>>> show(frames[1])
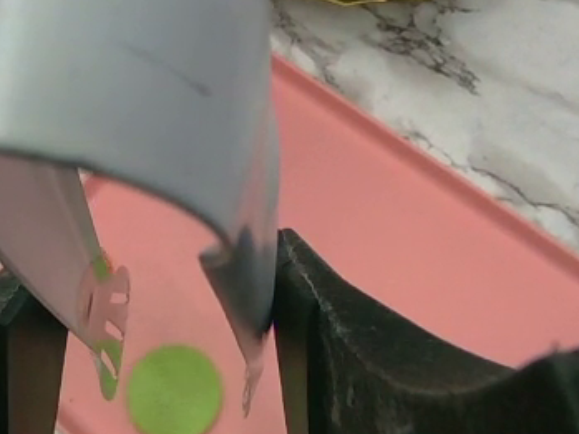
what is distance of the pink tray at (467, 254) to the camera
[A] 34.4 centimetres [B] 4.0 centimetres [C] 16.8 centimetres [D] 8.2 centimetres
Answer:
A
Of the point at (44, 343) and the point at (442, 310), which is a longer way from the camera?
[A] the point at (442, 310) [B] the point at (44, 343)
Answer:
A
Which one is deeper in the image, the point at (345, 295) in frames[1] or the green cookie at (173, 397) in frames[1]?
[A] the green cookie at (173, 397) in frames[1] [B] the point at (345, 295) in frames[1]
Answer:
A
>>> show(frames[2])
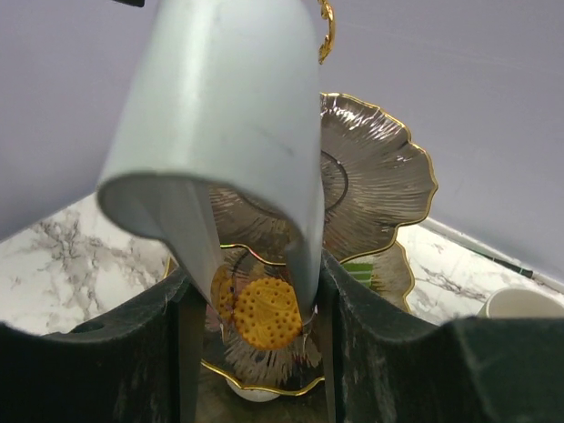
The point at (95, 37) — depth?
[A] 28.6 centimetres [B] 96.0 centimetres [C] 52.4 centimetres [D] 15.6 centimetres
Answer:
C
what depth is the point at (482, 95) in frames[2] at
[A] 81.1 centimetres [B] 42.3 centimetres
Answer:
B
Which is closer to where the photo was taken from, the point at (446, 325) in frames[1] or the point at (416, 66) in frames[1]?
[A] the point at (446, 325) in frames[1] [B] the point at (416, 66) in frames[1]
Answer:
A
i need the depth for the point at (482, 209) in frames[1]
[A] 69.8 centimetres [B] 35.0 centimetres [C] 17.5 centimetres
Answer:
B
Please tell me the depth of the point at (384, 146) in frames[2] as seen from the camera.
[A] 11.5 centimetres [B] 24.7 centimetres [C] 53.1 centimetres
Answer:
B
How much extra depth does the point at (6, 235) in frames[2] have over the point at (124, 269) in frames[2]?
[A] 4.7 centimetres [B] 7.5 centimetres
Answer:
B
